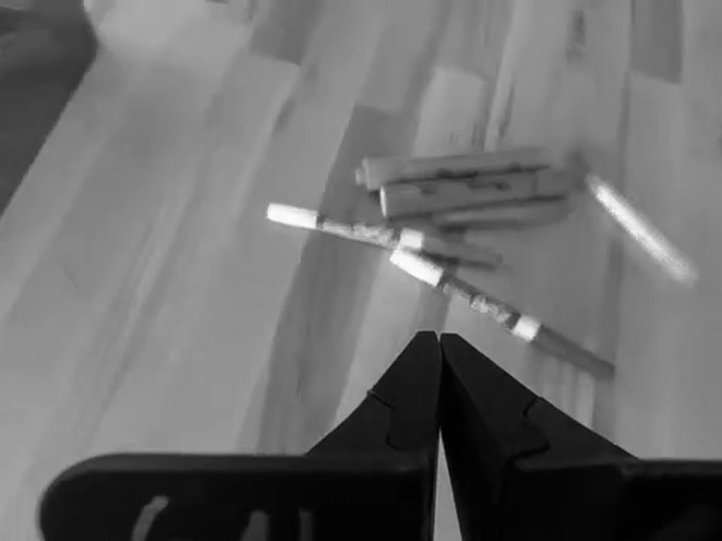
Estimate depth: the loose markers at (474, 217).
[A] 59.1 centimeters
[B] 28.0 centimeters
B

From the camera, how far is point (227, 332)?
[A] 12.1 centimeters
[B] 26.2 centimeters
B

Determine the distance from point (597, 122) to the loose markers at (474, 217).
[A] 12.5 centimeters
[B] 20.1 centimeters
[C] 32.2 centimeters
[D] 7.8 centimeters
A

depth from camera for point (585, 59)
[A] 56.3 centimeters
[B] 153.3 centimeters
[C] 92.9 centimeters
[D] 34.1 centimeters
D

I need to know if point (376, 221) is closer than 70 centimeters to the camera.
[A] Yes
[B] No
A

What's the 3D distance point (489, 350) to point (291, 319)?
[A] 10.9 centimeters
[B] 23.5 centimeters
A

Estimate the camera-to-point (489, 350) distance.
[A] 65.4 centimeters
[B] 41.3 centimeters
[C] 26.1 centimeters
C

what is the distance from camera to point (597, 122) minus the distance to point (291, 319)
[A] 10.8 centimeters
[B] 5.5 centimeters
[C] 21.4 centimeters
B

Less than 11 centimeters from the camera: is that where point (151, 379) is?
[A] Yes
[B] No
B

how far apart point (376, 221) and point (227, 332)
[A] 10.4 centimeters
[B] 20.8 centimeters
A

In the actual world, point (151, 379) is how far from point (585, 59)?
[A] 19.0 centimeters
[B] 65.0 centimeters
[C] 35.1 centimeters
C

